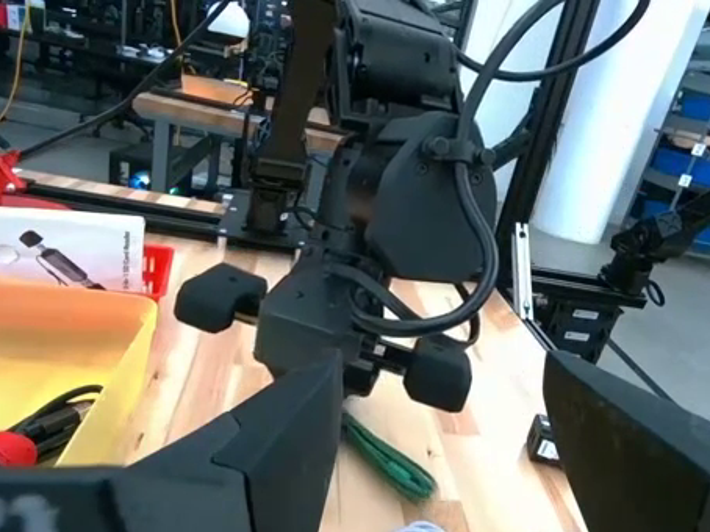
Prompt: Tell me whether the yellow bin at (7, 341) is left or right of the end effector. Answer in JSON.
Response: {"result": "left"}

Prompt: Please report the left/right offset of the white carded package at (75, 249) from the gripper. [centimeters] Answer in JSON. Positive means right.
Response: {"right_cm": -28.3}

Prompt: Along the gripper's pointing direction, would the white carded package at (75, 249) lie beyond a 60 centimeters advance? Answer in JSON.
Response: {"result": false}

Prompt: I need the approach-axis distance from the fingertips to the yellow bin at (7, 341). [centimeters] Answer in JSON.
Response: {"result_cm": 25.9}

